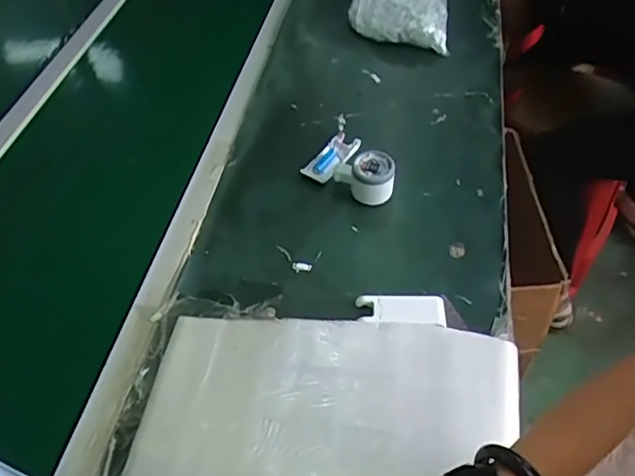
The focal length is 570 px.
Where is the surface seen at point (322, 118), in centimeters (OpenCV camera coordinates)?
(0.8, -18.7, 89.1)

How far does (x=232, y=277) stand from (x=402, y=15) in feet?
1.924

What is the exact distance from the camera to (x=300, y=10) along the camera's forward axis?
1.027m

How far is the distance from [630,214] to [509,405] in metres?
1.272

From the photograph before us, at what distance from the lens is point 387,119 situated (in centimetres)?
93.2

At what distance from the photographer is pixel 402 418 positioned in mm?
587

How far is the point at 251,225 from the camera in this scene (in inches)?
29.97

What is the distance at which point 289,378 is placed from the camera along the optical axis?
61.1 centimetres

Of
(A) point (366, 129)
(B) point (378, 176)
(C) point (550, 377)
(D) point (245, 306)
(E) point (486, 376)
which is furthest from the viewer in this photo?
(C) point (550, 377)

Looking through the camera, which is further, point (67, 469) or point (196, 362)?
point (196, 362)

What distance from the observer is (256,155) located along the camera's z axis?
83.6 cm

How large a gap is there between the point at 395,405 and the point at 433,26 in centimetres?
65.8

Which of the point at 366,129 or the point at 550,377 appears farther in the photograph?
the point at 550,377

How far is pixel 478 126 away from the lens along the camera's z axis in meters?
0.868

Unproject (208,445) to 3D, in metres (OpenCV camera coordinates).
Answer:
(-0.108, 0.206, 0.563)

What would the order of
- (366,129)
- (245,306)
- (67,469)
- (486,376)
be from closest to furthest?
(67,469) < (486,376) < (245,306) < (366,129)

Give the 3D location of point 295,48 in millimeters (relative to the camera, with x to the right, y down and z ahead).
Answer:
(-39, -332, 993)

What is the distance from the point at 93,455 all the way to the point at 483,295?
1.531 feet

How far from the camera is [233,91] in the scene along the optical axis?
91.4cm

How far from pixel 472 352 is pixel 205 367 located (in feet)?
0.966

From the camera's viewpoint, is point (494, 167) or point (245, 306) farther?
point (494, 167)

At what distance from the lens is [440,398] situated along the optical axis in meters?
0.601

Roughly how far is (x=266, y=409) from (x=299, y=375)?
5.1cm
